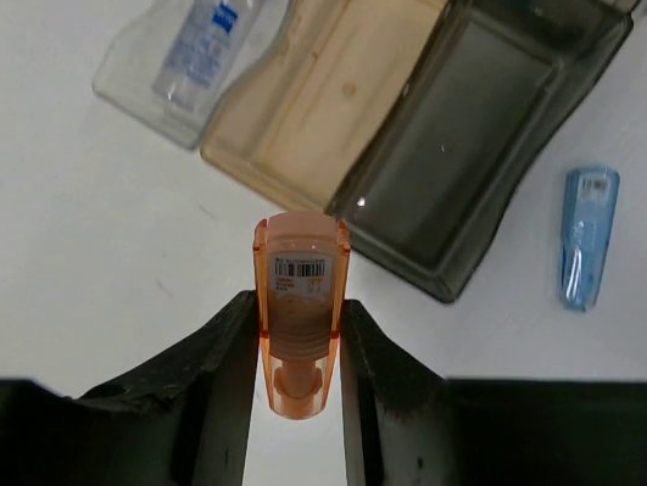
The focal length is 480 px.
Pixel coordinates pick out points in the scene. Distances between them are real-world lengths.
From the spot at <587, 17> to the spot at <386, 81> it is 11.3 cm.
The distance from the camera to the spot at <386, 81> minus the distance to the spot at <445, 462> comes out to 27.3 cm.
Of the spot at <586, 236> and the spot at <16, 394>, the one nearer the lens is the spot at <16, 394>.
The spot at <306, 156> and the spot at <587, 17> differ in depth, and the closer of them is the spot at <587, 17>.
The spot at <586, 236> and the spot at <455, 146> are 9.2 cm apart.
The actual distance between the spot at <445, 462> and the spot at <16, 394> is close to 3.0 cm.
Looking through the camera, the spot at <455, 146> is about 29.8 cm away.
